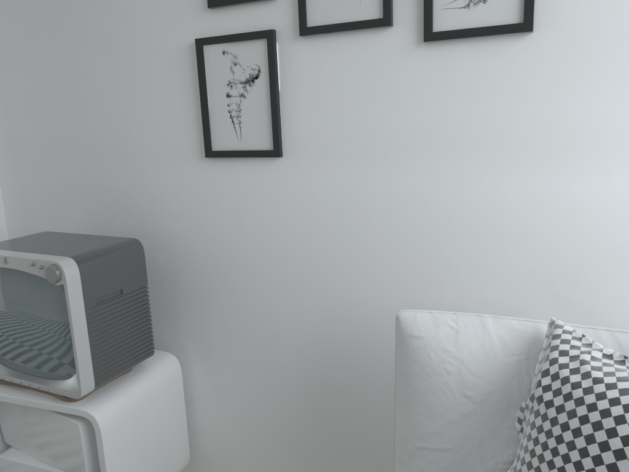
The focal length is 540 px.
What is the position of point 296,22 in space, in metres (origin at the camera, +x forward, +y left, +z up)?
(1.30, 0.04, 0.51)

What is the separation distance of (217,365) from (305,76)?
876mm

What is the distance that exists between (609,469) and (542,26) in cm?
81

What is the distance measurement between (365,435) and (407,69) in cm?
94

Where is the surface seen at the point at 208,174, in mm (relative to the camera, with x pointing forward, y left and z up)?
(1502, 292, 168)

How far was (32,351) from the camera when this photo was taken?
4.56 ft

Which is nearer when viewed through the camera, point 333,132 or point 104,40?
point 333,132

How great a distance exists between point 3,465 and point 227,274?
81cm

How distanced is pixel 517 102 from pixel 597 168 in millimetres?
207

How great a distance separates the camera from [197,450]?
5.73 ft

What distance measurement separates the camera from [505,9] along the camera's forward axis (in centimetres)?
109

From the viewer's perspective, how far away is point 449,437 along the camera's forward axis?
99 cm

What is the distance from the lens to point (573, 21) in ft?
3.45

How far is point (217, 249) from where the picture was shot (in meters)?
1.54

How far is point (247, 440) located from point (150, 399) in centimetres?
33

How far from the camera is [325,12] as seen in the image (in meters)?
1.25

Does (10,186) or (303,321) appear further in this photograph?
(10,186)

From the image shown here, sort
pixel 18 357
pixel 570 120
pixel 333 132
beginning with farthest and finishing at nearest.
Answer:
pixel 18 357, pixel 333 132, pixel 570 120

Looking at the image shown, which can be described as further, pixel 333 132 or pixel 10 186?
pixel 10 186

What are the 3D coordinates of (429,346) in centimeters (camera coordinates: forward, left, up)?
(104, -22, -21)

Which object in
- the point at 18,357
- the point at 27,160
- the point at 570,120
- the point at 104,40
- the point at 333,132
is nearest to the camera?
the point at 570,120

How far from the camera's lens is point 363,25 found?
1215 millimetres

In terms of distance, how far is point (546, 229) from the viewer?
3.77ft
